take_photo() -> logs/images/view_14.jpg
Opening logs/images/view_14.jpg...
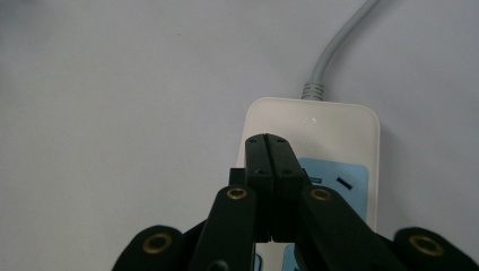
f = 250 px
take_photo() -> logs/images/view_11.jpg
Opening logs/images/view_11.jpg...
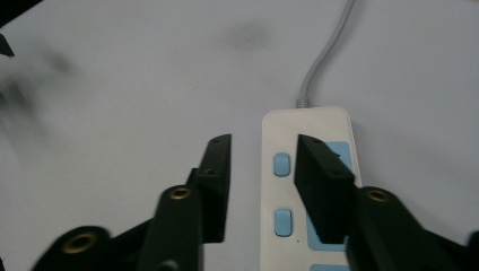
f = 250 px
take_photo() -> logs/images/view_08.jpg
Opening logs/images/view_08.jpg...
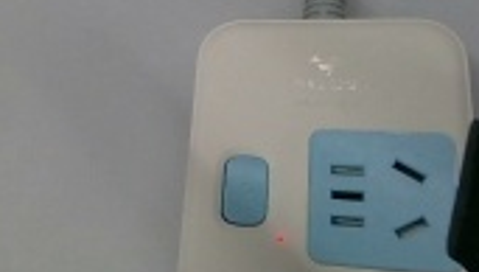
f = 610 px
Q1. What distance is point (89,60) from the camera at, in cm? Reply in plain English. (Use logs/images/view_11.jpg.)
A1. That's 34.8 cm.

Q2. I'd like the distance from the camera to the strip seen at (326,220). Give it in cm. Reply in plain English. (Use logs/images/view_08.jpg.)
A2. The camera is 15.5 cm from the strip seen at (326,220).

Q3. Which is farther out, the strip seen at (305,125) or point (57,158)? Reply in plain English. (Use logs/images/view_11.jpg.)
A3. Point (57,158) is farther.

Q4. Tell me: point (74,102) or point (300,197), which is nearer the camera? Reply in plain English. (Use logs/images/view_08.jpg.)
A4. Looks like point (300,197).

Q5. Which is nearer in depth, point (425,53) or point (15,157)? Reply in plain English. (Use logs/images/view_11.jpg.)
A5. Should be point (425,53).

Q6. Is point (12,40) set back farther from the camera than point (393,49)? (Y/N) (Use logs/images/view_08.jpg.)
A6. Y

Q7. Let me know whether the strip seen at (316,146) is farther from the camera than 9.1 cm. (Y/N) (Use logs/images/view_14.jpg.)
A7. Y

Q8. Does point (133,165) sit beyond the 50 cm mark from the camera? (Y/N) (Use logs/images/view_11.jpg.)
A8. N

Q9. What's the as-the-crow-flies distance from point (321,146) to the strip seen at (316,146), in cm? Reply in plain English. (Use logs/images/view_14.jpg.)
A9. That's roughly 0.3 cm.

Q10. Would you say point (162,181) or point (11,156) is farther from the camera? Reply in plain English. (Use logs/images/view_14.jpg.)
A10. The farther one is point (11,156).

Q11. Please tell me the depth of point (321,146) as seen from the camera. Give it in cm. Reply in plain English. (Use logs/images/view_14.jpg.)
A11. The camera is 12.3 cm from point (321,146).

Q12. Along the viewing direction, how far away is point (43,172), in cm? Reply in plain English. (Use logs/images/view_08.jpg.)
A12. Point (43,172) sits about 19.5 cm away.

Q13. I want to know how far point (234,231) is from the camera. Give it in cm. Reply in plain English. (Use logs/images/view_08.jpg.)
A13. Depth: 15.6 cm.

